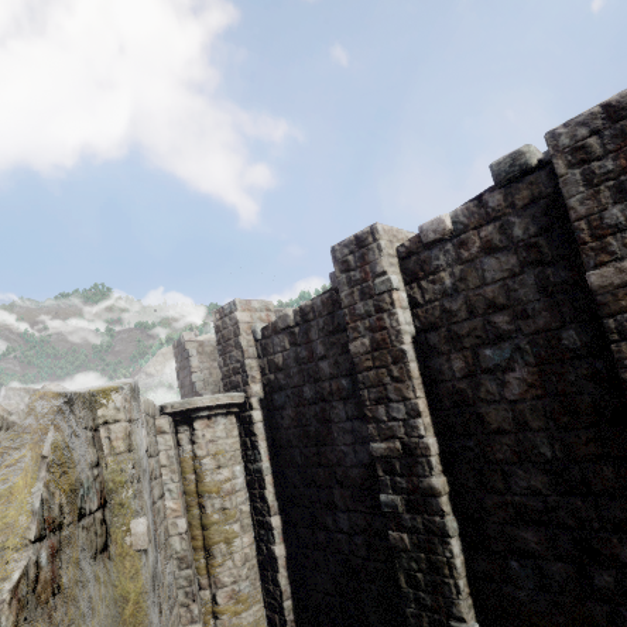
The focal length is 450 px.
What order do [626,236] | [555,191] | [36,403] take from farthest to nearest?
[555,191], [626,236], [36,403]

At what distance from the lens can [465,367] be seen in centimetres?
761

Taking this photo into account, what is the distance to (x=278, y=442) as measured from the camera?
1119 centimetres

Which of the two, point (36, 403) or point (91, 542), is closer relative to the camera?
point (36, 403)

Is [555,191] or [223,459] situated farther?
[223,459]

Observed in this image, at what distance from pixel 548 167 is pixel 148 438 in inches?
319

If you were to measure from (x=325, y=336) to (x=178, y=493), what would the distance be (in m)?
4.66

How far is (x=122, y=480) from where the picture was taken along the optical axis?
489 centimetres

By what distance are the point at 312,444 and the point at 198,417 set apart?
2.82 metres

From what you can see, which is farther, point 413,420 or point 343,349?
point 343,349

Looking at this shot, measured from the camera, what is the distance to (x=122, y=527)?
4.74 m

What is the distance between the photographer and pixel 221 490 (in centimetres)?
1036

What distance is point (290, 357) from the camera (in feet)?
36.0

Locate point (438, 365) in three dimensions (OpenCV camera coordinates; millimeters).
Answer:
(2197, 948, 7978)

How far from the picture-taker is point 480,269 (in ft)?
24.7

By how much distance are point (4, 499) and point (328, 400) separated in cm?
746

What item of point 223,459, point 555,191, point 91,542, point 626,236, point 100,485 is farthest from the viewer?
point 223,459

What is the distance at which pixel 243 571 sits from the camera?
32.9 feet

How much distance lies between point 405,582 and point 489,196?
6.79 metres

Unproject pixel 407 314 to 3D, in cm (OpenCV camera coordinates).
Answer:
(171, 5, 835)

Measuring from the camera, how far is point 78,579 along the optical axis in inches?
136

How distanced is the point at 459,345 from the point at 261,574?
781 cm

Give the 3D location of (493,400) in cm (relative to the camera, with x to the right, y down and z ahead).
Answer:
(289, 143, 723)
